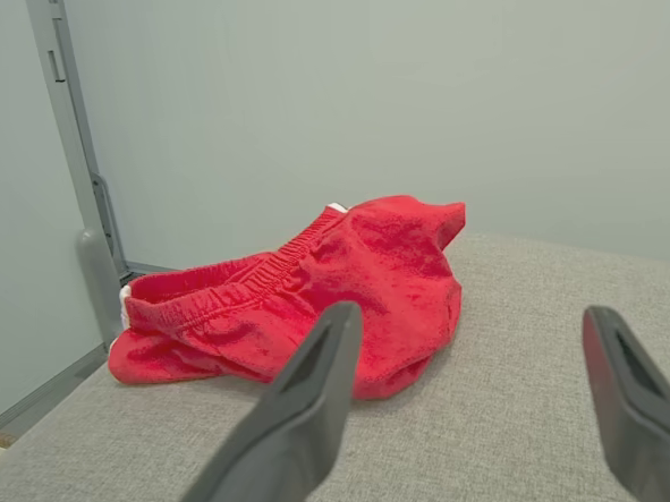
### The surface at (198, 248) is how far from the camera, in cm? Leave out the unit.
100.9

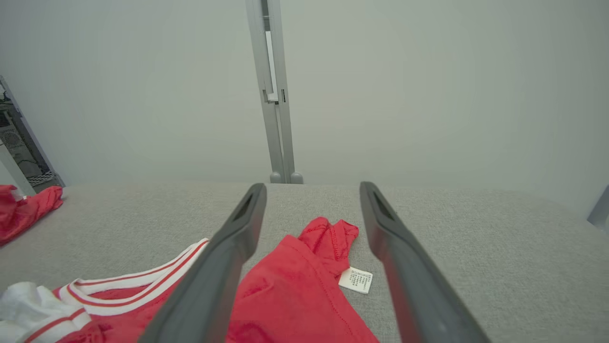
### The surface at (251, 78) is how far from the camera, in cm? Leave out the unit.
64.9

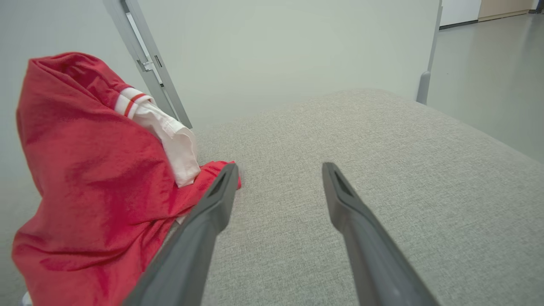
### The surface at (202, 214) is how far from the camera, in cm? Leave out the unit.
7.6

